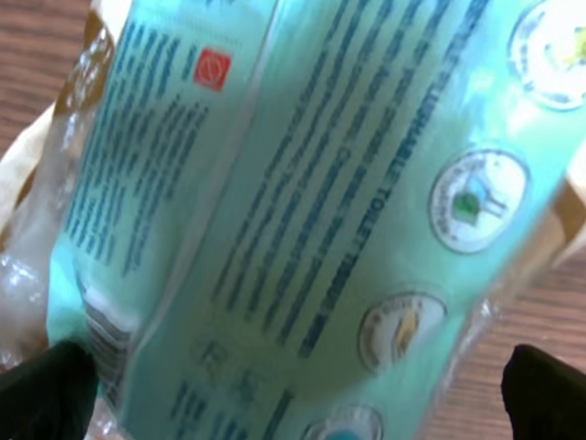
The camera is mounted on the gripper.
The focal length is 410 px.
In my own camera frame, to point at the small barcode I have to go up.
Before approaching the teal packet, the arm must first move 0.3 inches right and 2.3 inches up.
